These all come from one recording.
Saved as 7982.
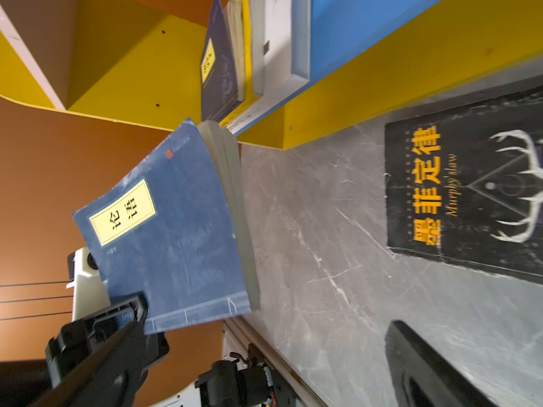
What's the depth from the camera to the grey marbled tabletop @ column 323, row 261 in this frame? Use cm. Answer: About 45.3 cm from the camera.
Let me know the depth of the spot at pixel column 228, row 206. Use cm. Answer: Close to 17.6 cm.
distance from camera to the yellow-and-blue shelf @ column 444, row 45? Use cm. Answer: The yellow-and-blue shelf @ column 444, row 45 sits about 27.6 cm away.
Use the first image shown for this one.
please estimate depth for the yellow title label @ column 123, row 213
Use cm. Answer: About 23.8 cm.
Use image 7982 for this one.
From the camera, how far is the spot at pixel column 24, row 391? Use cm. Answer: 25.8 cm, roughly.
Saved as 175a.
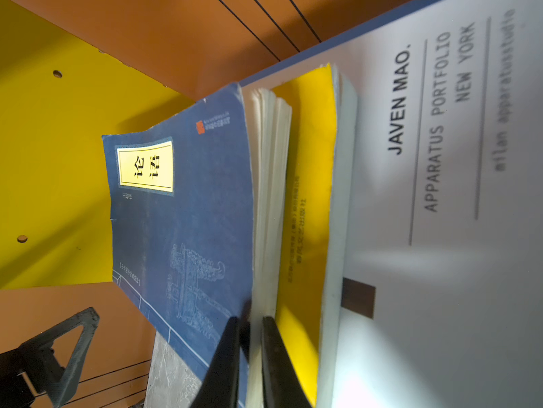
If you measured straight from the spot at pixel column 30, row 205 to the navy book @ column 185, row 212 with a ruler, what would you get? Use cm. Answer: Looks like 14.7 cm.
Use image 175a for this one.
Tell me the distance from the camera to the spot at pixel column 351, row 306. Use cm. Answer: It's 10.5 cm away.
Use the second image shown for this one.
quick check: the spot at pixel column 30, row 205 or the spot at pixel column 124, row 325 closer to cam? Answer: Should be the spot at pixel column 30, row 205.
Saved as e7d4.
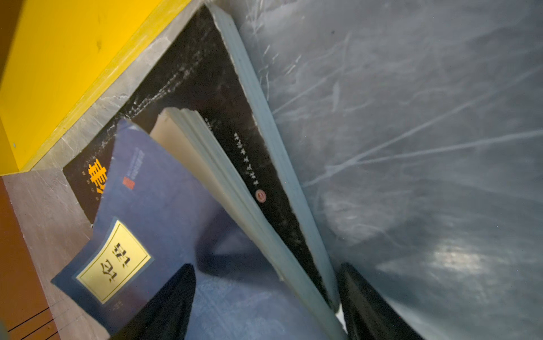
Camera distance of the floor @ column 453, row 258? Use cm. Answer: Around 7.4 cm.
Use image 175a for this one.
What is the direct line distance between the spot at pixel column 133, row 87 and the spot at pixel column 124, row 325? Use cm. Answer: I get 55.5 cm.
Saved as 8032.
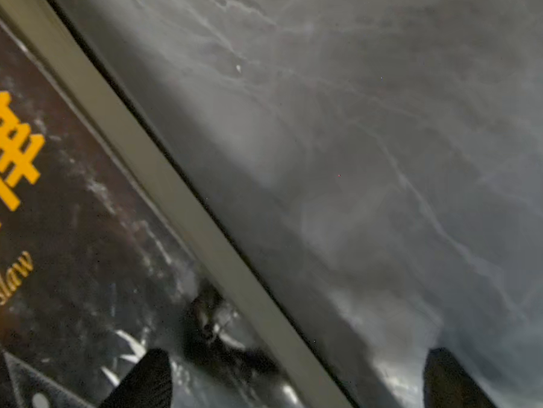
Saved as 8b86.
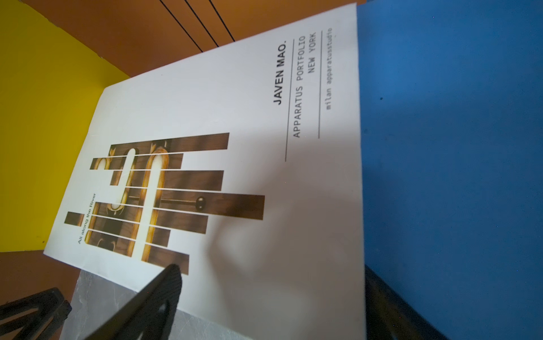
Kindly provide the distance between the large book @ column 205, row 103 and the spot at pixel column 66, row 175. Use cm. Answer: Close to 17.6 cm.
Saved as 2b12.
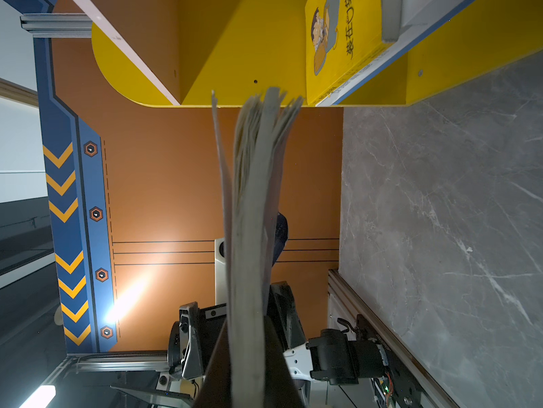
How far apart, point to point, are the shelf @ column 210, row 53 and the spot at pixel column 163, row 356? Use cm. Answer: approx 88.9 cm
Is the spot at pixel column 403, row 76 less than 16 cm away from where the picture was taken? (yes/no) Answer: no
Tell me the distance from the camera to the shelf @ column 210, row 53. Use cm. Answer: Close to 36.4 cm.
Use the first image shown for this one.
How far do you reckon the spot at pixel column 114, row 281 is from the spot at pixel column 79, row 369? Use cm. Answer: I'd say 21.3 cm.
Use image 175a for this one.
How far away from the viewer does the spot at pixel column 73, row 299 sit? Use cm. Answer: The depth is 45.5 cm.
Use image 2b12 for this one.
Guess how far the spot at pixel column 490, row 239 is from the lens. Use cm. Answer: I'd say 30.2 cm.
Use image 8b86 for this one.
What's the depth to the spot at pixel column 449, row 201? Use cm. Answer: 9.2 cm.
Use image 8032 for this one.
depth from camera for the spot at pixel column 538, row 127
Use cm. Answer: Roughly 8.7 cm.
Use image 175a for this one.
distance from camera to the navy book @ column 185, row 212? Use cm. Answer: Close to 12.6 cm.
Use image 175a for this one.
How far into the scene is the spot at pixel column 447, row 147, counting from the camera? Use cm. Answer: Maybe 8.9 cm.
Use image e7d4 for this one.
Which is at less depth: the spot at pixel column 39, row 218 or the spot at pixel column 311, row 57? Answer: Looks like the spot at pixel column 311, row 57.
